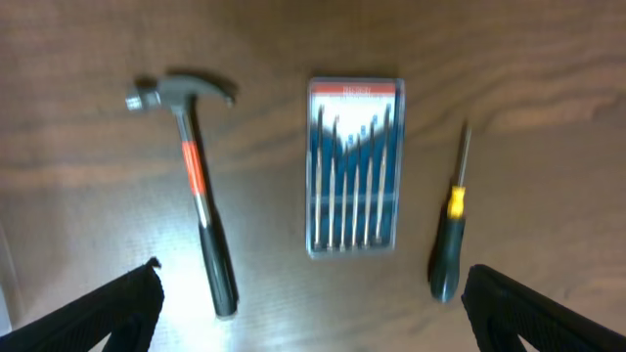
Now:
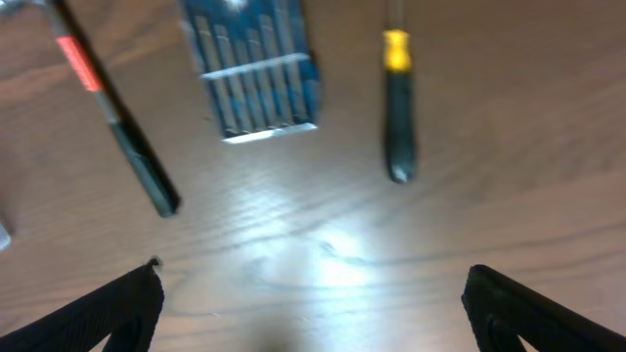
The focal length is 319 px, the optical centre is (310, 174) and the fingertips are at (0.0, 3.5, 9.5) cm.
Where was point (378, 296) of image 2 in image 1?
out of view
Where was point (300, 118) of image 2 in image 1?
[375, 242]
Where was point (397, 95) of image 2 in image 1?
[453, 235]
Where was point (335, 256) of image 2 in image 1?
out of view
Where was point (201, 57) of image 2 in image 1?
[312, 182]
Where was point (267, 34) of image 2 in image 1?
[369, 174]
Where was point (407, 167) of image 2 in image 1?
[451, 291]
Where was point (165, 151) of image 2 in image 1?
[241, 253]
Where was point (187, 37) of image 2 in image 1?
[307, 164]
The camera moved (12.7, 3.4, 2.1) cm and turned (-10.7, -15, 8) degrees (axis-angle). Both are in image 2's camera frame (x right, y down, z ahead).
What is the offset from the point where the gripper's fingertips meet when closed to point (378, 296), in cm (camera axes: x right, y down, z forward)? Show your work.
Same point in image 1: out of view, so can't triangulate
Depth ≈ 28.2 cm
Right of the camera = (x - centre x) * depth / focal length = (378 - 310) * 28.2 / 319 = 6.0 cm
Down from the camera = (y - centre y) * depth / focal length = (296 - 174) * 28.2 / 319 = 10.8 cm
From the fingertips = (right, down, depth) - fingertips = (6.0, 10.8, 28.2) - (0.0, 3.5, 9.5) = (6.0, 7.3, 18.7) cm
Between the fingers? no
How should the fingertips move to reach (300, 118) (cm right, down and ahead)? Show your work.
Same point in image 1: (375, 242)
Lens distortion: small
Without the rotation = (375, 242) rotated by (10.7, 15, -8) degrees = (472, 168)
Shift in x = 472 - 300 = 172 px
Pixels from centre = 472 - 310 = 162 px
Depth = (focal length * move right - pixels from centre * move ahead) / shift = (319 * 12.7 - 162 * 2.1) / 172 = (4051.3 - 340.2) / 172 = 3711.1 / 172 = 21.6 cm
Right of the camera = (x - centre x) * depth / focal length = (300 - 310) * 21.6 / 319 = -0.7 cm
Down from the camera = (y - centre y) * depth / focal length = (118 - 174) * 21.6 / 319 = -3.8 cm
From the fingertips = (right, down, depth) - fingertips = (-0.7, -3.8, 21.6) - (0.0, 3.5, 9.5) = (-0.7, -7.3, 12.1) cm
Between the fingers? no
